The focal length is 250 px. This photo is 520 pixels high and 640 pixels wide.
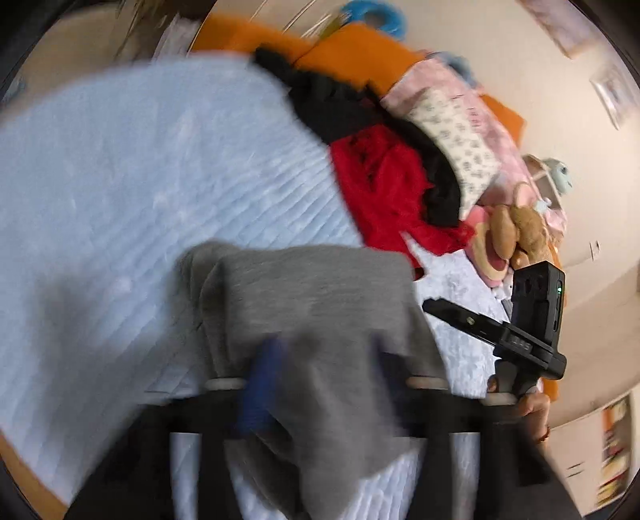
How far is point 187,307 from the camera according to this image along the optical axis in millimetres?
165

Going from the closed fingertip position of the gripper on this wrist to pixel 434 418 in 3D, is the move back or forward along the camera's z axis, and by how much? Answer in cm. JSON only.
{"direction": "back", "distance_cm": 7.1}

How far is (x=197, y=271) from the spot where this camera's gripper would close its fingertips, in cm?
10.7

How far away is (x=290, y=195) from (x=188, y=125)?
0.171 metres

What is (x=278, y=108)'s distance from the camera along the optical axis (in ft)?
1.350

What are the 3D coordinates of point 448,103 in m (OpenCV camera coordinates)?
(0.426, -0.578, 0.597)

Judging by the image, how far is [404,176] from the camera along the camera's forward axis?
48.2cm

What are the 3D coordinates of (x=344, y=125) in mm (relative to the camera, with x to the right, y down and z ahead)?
(50, -325, 463)

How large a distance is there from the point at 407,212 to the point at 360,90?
1.322 feet

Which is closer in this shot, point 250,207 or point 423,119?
point 250,207

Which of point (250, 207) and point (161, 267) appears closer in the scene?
point (161, 267)

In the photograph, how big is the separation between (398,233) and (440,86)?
727 millimetres

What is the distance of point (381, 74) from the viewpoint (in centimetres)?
63.1

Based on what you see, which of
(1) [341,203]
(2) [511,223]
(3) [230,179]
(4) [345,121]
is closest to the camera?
(3) [230,179]

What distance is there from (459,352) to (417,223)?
11.44 inches

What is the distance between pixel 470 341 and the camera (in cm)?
42.9

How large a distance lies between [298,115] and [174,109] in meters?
0.291

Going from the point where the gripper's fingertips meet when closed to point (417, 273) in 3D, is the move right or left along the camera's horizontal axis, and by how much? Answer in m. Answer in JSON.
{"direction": "right", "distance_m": 0.158}

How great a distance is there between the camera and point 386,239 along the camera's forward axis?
37.8 centimetres

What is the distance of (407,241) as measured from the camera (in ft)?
1.571

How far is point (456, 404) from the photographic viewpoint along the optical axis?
6.4 cm

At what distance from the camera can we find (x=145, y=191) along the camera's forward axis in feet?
0.567

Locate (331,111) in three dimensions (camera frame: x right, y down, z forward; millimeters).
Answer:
(20, -352, 446)

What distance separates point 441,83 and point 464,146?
300 mm

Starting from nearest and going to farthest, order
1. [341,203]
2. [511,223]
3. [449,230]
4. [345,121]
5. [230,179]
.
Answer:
1. [230,179]
2. [341,203]
3. [345,121]
4. [449,230]
5. [511,223]

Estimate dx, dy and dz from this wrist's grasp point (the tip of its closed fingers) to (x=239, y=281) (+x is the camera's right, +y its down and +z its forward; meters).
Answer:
(-0.047, -0.031, 0.007)

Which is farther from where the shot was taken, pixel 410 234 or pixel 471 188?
pixel 471 188
